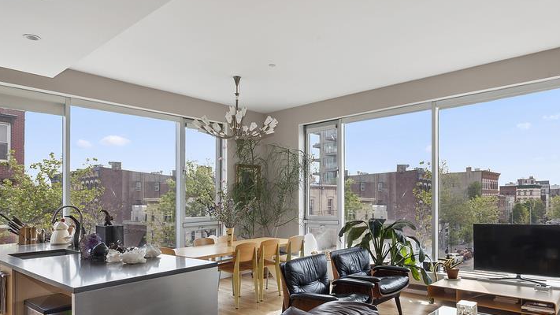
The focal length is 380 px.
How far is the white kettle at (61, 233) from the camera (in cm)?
352.5
